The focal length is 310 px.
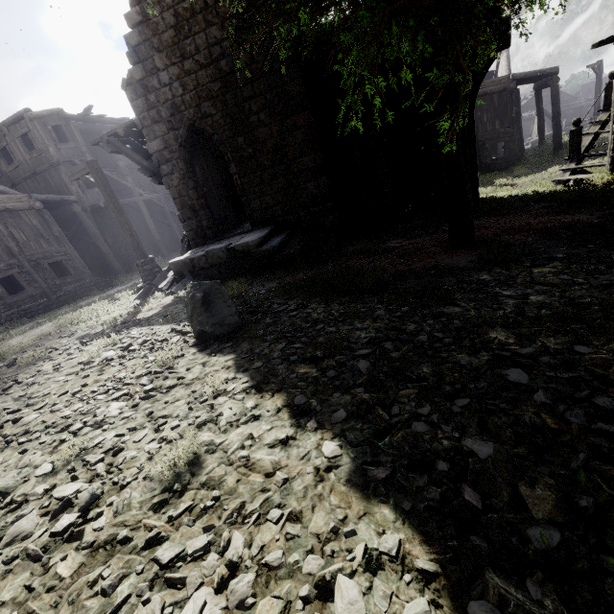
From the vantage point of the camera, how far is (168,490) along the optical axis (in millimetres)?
2338

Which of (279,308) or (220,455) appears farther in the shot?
(279,308)

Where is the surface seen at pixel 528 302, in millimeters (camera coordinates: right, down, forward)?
(2756, -54, 3826)

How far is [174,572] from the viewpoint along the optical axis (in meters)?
1.78

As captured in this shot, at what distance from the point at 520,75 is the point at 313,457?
25.8 meters

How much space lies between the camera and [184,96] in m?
10.2

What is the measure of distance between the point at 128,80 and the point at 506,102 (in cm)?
2155

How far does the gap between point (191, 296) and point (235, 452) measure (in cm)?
315

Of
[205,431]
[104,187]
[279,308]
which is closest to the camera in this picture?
[205,431]

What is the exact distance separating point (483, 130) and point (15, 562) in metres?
26.8

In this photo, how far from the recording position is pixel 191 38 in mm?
9469

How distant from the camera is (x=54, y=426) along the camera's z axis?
3.60 m

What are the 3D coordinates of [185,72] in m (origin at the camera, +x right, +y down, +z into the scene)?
(-3.92, -7.57, 9.91)

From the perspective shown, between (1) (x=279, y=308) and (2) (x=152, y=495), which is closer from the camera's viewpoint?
(2) (x=152, y=495)

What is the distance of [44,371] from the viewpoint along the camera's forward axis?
5480mm

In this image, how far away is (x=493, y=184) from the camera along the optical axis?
55.9ft

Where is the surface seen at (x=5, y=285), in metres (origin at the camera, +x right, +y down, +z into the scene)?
(-16.94, -1.21, 17.23)

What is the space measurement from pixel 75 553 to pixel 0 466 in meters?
1.88

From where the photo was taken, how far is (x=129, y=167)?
25.8 m

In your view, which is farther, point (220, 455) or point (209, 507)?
point (220, 455)

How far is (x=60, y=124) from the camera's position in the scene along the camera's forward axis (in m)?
19.2

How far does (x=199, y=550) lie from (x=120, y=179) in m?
26.5

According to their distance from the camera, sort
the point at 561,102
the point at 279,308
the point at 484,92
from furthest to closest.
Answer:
1. the point at 561,102
2. the point at 484,92
3. the point at 279,308
